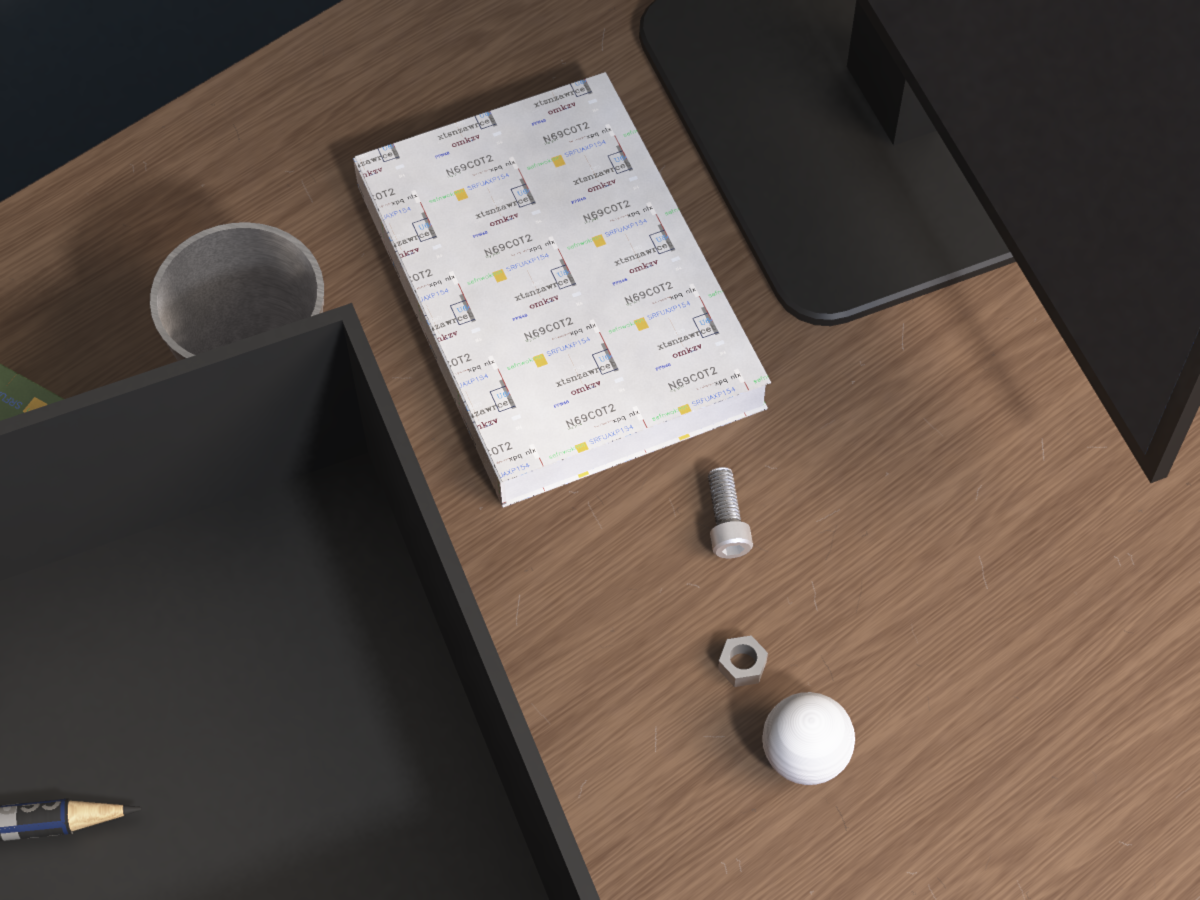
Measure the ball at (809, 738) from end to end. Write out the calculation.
Actual size: about 3.9 cm
Edges: (776, 705), (841, 770)
Apparent size = sqrt((841 - 776)^2 + (770 - 705)^2) = 92 px
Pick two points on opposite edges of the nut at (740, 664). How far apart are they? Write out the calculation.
Actual size: about 2.4 cm
Edges: (733, 685), (751, 637)
Apparent size = sqrt((751 - 733)^2 + (685 - 637)^2) = 51 px
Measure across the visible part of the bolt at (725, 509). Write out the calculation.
Actual size: about 4.3 cm
Edges: (718, 468), (734, 557)
Apparent size = sqrt((734 - 718)^2 + (557 - 468)^2) = 90 px
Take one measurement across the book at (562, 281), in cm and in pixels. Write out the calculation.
Actual size: about 14.0 cm
Edges: (428, 342), (686, 226)
Apparent size = sqrt((686 - 428)^2 + (342 - 226)^2) = 283 px
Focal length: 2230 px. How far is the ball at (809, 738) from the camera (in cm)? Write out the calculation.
Depth = focal length * actual size / apparent size = 2230 * 3.9 / 92 = 94.5 cm
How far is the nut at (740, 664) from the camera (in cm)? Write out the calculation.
Depth = focal length * actual size / apparent size = 2230 * 2.4 / 51 = 104.9 cm
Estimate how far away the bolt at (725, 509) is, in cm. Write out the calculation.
Depth = focal length * actual size / apparent size = 2230 * 4.3 / 90 = 106.5 cm
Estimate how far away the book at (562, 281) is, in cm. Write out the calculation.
Depth = focal length * actual size / apparent size = 2230 * 14.0 / 283 = 110.3 cm
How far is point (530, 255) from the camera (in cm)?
108.3
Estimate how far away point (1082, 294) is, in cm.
95.2
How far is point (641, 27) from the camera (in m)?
1.172
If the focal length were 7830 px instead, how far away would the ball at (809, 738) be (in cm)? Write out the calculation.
Depth = focal length * actual size / apparent size = 7830 * 3.9 / 92 = 331.9 cm
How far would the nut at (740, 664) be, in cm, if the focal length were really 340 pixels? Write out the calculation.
Depth = focal length * actual size / apparent size = 340 * 2.4 / 51 = 16.0 cm
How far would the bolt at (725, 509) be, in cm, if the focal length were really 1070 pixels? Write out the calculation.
Depth = focal length * actual size / apparent size = 1070 * 4.3 / 90 = 51.1 cm
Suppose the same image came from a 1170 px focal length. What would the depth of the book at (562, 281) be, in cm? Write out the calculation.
Depth = focal length * actual size / apparent size = 1170 * 14.0 / 283 = 57.9 cm
